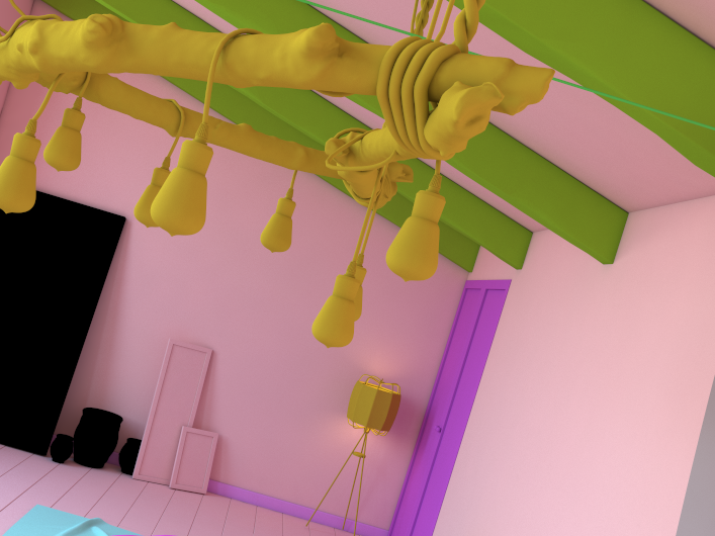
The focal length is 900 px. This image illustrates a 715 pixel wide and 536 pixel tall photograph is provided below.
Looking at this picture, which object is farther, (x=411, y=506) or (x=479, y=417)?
(x=411, y=506)

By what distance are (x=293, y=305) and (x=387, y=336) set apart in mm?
920

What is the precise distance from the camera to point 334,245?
8.32m

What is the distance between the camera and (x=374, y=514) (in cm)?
831

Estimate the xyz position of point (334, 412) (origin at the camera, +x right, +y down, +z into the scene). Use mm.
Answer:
(-217, 1344, 8295)

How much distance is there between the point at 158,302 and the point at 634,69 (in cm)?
616

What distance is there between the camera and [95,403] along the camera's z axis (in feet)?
26.6

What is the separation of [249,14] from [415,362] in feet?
14.7

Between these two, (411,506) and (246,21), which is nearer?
(246,21)

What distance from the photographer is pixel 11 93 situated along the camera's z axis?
8115 mm

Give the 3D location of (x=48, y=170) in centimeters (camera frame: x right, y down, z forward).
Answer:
(-280, -88, 813)

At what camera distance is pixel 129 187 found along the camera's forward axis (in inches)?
322

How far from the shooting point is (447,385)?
310 inches

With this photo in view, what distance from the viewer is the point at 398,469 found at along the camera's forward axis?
27.3ft

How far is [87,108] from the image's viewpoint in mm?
8165

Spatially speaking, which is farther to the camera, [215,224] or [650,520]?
[215,224]

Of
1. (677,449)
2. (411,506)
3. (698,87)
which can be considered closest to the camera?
(698,87)

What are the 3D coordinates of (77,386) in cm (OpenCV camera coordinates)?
(-256, 109, 811)

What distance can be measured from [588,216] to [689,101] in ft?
6.72

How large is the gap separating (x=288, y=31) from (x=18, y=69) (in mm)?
2726

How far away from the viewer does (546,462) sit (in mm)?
4757

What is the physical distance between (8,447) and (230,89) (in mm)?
3690

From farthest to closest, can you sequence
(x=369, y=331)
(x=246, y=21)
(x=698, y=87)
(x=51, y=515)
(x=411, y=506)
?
(x=369, y=331), (x=411, y=506), (x=51, y=515), (x=246, y=21), (x=698, y=87)
